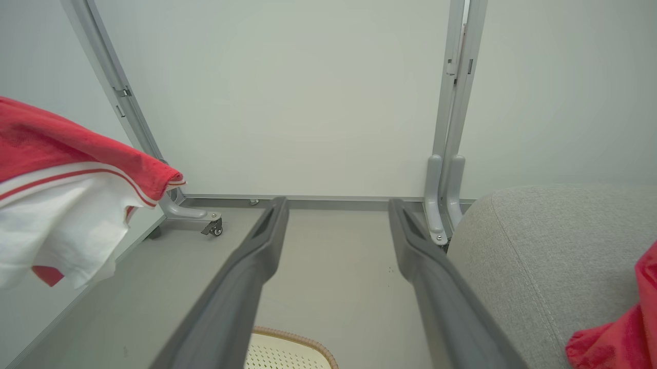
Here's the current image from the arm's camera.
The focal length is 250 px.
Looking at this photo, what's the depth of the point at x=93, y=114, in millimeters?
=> Around 654 mm
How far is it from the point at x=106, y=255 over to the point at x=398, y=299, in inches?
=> Around 23.7 in
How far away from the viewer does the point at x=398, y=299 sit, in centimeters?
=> Around 63.0 cm
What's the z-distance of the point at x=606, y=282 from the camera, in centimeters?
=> Around 24.6 cm
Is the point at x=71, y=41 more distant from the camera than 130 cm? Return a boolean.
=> False
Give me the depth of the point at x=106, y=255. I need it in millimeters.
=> Around 217 mm
